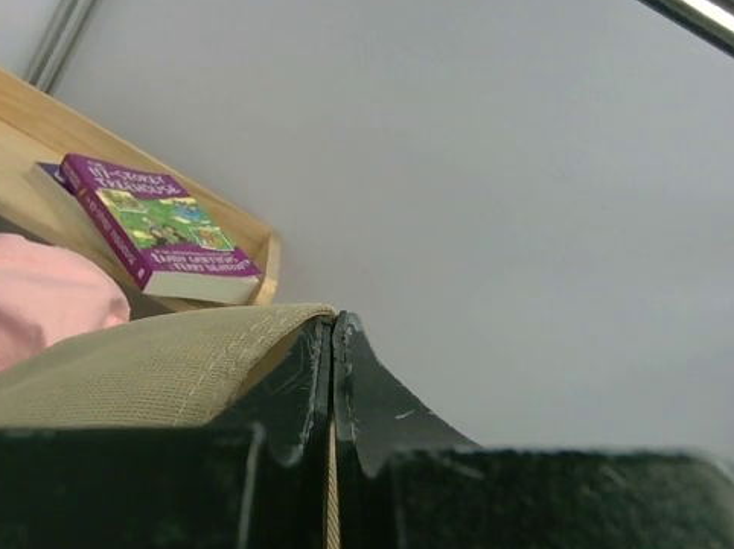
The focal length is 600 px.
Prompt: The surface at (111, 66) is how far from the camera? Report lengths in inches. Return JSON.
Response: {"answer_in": 29.3}

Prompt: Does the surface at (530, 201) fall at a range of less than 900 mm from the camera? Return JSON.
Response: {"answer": true}

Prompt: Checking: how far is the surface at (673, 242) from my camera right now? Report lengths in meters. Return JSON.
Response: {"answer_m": 0.694}

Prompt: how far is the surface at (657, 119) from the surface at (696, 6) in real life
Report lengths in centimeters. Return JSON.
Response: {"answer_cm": 285.9}

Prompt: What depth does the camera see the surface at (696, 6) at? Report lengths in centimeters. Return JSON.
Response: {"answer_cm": 294.9}

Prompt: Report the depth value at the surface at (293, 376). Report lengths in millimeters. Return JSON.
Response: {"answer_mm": 101}

